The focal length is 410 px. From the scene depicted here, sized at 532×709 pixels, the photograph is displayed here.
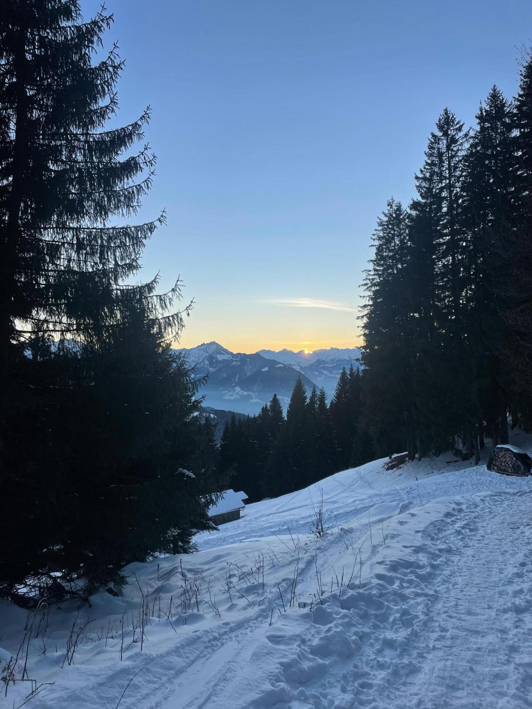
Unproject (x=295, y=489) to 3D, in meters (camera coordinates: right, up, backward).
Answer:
(3.36, -15.34, -45.94)

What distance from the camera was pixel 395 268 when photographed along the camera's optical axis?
26547 mm

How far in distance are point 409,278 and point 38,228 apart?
2198 centimetres

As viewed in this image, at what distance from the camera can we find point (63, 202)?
265 inches

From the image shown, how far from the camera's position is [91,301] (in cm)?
663

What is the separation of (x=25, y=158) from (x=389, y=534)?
8.86 meters

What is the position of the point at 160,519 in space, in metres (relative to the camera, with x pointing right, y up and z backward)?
(-1.99, -3.13, -7.67)

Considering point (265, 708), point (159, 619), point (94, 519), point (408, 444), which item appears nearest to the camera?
point (265, 708)

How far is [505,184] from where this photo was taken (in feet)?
62.3

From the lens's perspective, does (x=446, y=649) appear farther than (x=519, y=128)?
No

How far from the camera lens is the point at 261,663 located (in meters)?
3.33

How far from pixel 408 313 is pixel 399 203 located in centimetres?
782

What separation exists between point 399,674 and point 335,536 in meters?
4.75

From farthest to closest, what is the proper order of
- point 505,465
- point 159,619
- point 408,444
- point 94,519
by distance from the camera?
point 408,444, point 505,465, point 94,519, point 159,619

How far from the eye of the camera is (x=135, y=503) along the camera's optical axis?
689 cm

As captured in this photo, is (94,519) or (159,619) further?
(94,519)

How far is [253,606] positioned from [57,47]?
9019 mm

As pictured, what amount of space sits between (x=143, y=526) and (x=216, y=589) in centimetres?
181

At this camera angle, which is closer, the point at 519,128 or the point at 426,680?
the point at 426,680

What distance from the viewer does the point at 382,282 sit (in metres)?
26.5

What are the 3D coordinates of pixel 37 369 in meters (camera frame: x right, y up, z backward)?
(-3.43, -0.23, -6.09)

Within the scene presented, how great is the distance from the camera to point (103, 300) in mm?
6707

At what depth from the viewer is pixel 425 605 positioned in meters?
4.45
